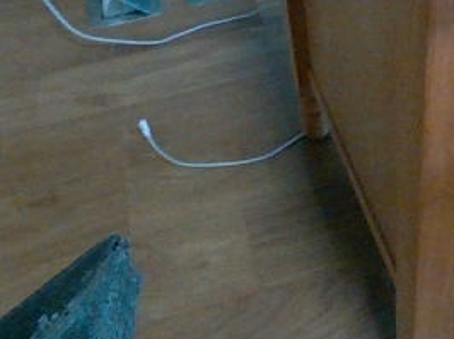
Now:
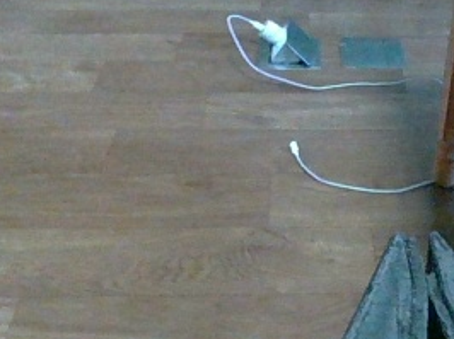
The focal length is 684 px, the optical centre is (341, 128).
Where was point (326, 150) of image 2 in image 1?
[182, 122]
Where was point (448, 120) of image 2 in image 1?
[299, 75]
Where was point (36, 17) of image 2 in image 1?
out of view
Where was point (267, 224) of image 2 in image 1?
[128, 233]
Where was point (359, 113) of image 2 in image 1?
[213, 63]
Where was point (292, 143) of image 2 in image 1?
[142, 122]
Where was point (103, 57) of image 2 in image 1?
out of view
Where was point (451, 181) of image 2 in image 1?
[323, 130]
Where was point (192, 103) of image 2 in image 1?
[19, 94]
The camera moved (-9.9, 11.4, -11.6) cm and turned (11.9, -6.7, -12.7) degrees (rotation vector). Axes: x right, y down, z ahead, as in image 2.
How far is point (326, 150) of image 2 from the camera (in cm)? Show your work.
In image 1: (182, 122)
Lens distortion: small
Without the rotation = (182, 122) rotated by (-11.9, 6.7, 12.7) degrees = (252, 237)
Disparity in y = 237 - 150 = 87 px
Pixels from centre = 237 - 128 = 109 px
Depth = (focal length * move down - pixels from centre * move ahead) / disparity = (684 * 11.4 - 109 * (-11.6)) / 87 = (7797.6 - (-1264.4)) / 87 = 9062 / 87 = 104.2 cm
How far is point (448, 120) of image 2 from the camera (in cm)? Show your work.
In image 1: (299, 75)
Lens distortion: small
Without the rotation = (299, 75) rotated by (-11.9, 6.7, 12.7) degrees = (376, 218)
Disparity in y = 218 - 120 = 98 px
Pixels from centre = 218 - 128 = 90 px
Depth = (focal length * move down - pixels from centre * move ahead) / disparity = (684 * 11.4 - 90 * (-11.6)) / 98 = (7797.6 - (-1044)) / 98 = 8841.6 / 98 = 90.2 cm
